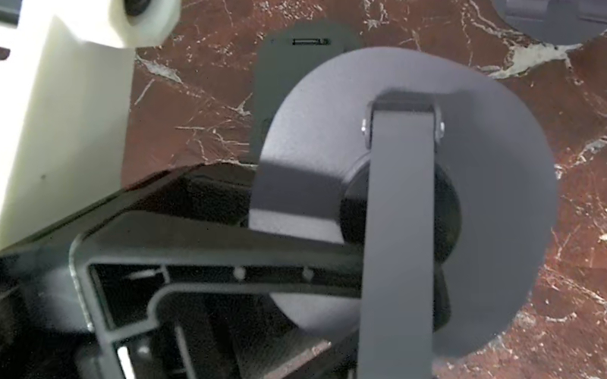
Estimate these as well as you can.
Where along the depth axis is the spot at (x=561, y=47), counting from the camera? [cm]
27.7
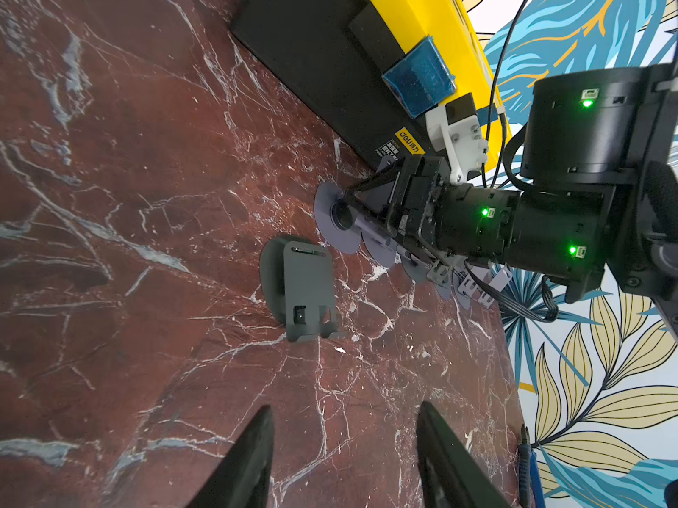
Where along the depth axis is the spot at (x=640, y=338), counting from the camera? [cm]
60.5
